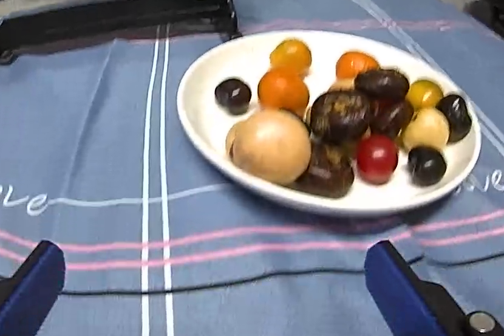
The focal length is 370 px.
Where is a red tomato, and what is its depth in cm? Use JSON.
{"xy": [378, 160], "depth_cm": 23.5}
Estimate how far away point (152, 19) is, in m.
0.446
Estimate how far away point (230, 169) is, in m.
0.226
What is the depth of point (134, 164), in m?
0.280
